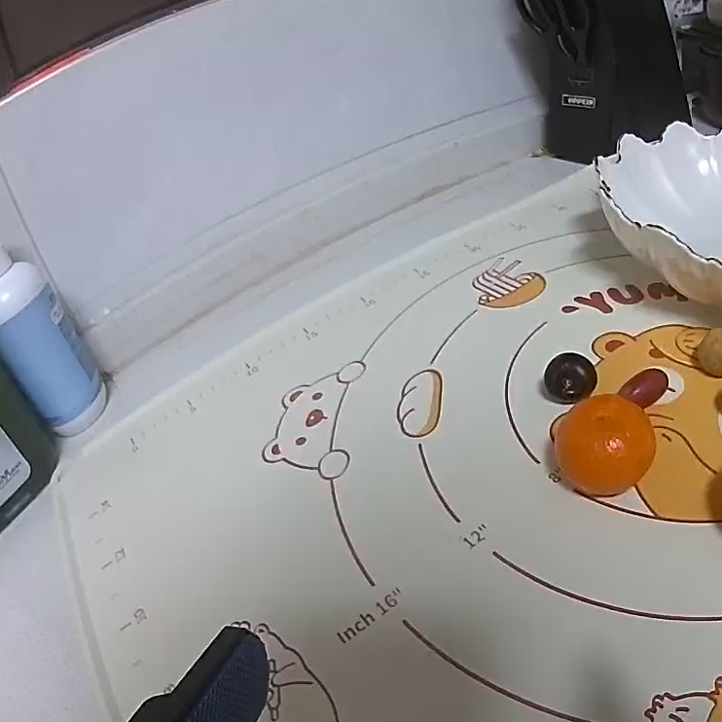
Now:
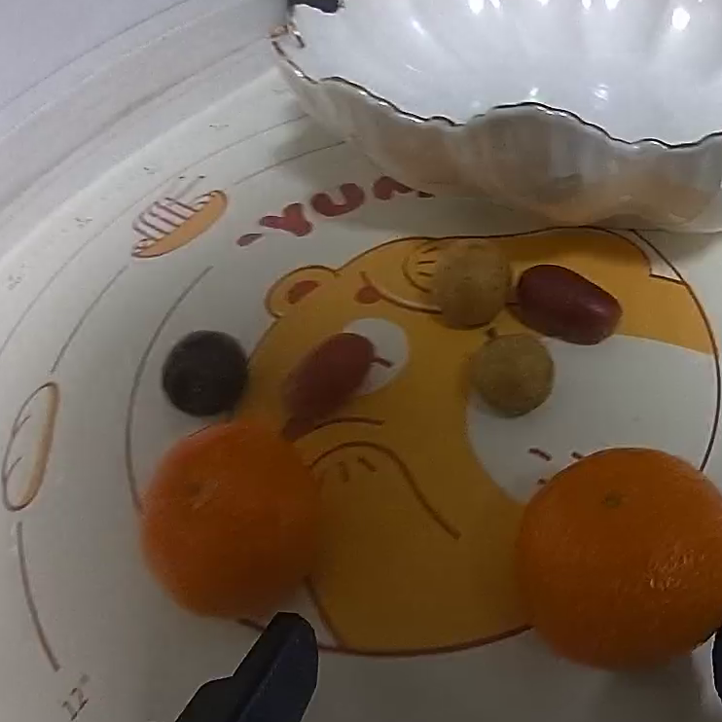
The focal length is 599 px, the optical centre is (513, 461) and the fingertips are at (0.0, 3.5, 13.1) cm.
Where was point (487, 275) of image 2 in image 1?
out of view
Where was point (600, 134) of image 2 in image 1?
out of view
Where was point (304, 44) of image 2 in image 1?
[609, 189]
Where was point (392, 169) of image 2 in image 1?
[676, 284]
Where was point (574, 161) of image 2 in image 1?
out of view
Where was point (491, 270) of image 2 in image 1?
out of view
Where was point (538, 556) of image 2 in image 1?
out of view
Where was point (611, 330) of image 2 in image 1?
out of view
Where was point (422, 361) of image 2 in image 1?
[692, 391]
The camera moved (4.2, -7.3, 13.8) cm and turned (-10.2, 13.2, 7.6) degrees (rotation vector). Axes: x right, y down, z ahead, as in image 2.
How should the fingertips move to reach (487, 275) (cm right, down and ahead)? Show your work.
In image 1: out of view, so can't triangulate
Depth ~ 17.1 cm
Right of the camera ~ -0.8 cm
Down from the camera ~ -5.5 cm
Offset = (right, down, depth) - fingertips = (-0.8, -5.5, 17.1) - (0.0, 3.5, 13.1) = (-0.8, -9.0, 4.0) cm
Would closing now pinch that exact spot? no
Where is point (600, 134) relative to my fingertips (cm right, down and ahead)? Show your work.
In image 1: out of view, so can't triangulate
Depth ~ 13.3 cm
Right of the camera ~ 2.2 cm
Down from the camera ~ -8.2 cm
Offset = (right, down, depth) - fingertips = (2.2, -8.2, 13.3) - (0.0, 3.5, 13.1) = (2.2, -11.7, 0.2) cm
Would closing now pinch that exact spot? no
